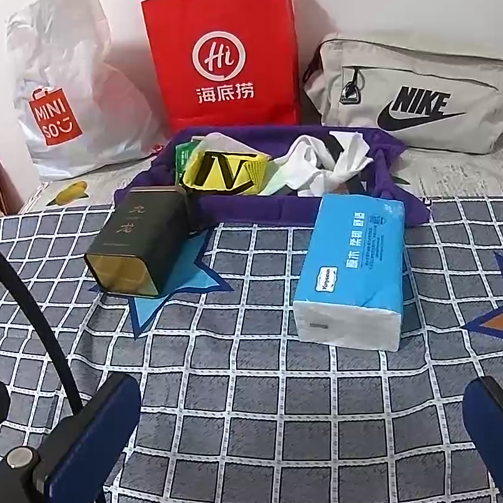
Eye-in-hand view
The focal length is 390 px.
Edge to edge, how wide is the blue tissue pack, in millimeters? 83 mm
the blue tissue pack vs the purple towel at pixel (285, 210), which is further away the purple towel
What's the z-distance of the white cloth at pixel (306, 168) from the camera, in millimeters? 443 mm
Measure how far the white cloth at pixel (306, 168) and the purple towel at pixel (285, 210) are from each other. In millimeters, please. 56 mm
